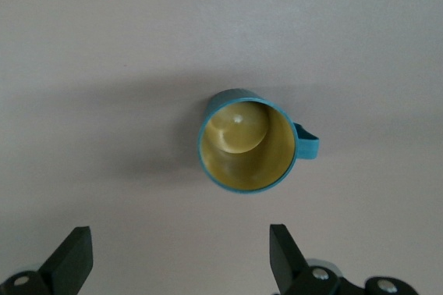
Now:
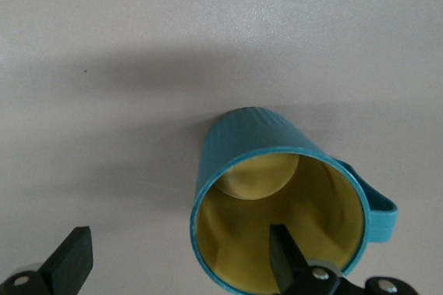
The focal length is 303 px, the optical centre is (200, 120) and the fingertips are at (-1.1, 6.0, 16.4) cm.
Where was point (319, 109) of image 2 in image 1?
[281, 89]
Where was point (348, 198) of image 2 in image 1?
[288, 132]
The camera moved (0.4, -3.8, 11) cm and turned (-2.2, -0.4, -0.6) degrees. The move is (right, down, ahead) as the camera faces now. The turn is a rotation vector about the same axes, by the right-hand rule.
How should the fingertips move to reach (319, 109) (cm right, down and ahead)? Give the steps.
In image 1: (281, 89)
Lens distortion: small
With the camera's turn undone = (281, 89) rotated by (2.2, 0.4, 0.6) degrees = (284, 78)
Parallax in x = 284 - 319 = -35 px
Pixels from centre = 284 - 200 = 84 px
Depth = (focal length * move right - pixels from centre * move ahead) / parallax = (303 * 0.4 - 84 * 11) / (-35) = (121.2 - 924) / (-35) = -802.8 / (-35) = 22.9 cm
Right of the camera = (x - centre x) * depth / focal length = (319 - 200) * 22.9 / 303 = 9.0 cm
Down from the camera = (y - centre y) * depth / focal length = (109 - 120) * 22.9 / 303 = -0.8 cm
Offset = (right, down, depth) - fingertips = (9.0, -0.8, 22.9) - (-1.1, 6.0, 16.4) = (10.1, -6.8, 6.5) cm
Would the fingertips close on that exact spot? no
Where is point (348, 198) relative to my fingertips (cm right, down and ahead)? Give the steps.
In image 1: (288, 132)
Lens distortion: small
With the camera's turn undone = (288, 132) rotated by (2.2, 0.4, 0.6) degrees = (290, 121)
Parallax in y = 121 - 198 = -77 px
Pixels from centre = 121 - 120 = 1 px
Depth = (focal length * move down - pixels from centre * move ahead) / parallax = (303 * (-3.8) - 1 * 11) / (-77) = (-1151.4 - 11) / (-77) = -1162.4 / (-77) = 15.1 cm
Right of the camera = (x - centre x) * depth / focal length = (348 - 200) * 15.1 / 303 = 7.4 cm
Down from the camera = (y - centre y) * depth / focal length = (198 - 120) * 15.1 / 303 = 3.9 cm
Offset = (right, down, depth) - fingertips = (7.4, 3.9, 15.1) - (-1.1, 6.0, 16.4) = (8.5, -2.1, -1.3) cm
Would the fingertips close on that exact spot? no
